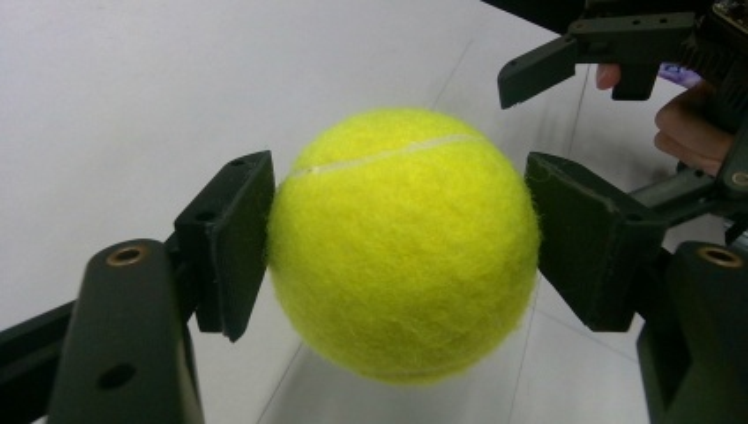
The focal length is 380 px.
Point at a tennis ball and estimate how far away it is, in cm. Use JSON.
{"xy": [403, 242], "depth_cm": 7.7}
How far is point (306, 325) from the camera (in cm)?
8.9
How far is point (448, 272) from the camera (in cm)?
7.8
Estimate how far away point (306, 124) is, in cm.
22.2
